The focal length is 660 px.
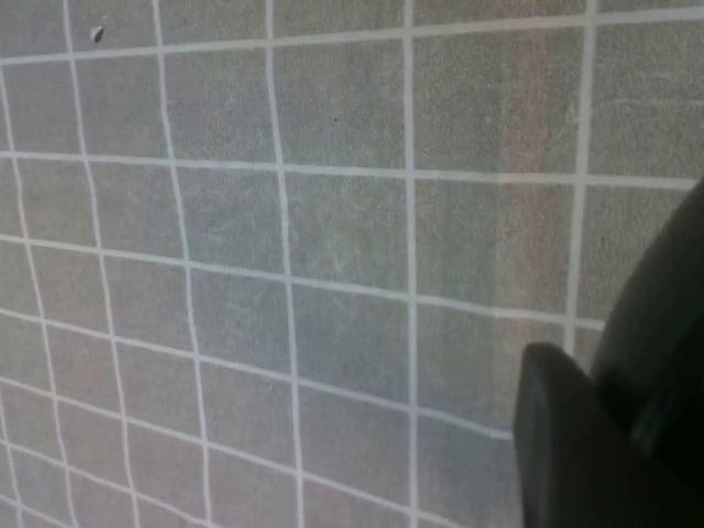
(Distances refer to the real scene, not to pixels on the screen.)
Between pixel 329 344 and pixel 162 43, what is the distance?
0.415 ft

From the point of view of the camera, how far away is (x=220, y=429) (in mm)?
281

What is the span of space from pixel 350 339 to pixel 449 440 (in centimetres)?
4.7

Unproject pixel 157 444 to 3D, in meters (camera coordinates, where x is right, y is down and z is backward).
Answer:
(-0.085, 0.080, -0.307)

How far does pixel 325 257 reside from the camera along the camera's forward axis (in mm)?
230

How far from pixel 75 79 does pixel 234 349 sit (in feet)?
0.425

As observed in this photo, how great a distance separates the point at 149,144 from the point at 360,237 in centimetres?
10.0

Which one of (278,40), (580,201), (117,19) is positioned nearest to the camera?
(580,201)

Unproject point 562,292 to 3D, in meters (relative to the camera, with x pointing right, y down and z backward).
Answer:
(0.062, 0.006, -0.188)

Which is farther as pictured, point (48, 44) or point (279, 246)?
point (48, 44)

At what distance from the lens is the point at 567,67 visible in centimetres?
17.4

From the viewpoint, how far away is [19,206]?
318mm

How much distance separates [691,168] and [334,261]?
0.363ft

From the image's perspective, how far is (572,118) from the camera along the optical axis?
17.6 cm

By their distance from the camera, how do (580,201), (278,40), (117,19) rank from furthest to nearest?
(117,19)
(278,40)
(580,201)

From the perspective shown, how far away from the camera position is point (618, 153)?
0.172 metres

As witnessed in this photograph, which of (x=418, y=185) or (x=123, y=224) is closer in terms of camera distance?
(x=418, y=185)

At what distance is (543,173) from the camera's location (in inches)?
7.21

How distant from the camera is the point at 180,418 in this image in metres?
0.293

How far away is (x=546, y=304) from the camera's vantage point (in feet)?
0.629

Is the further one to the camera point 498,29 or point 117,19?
point 117,19

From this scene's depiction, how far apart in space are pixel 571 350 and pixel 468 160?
2.45 inches

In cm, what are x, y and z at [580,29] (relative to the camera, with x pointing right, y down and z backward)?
(6.0, -6.2, -17.0)
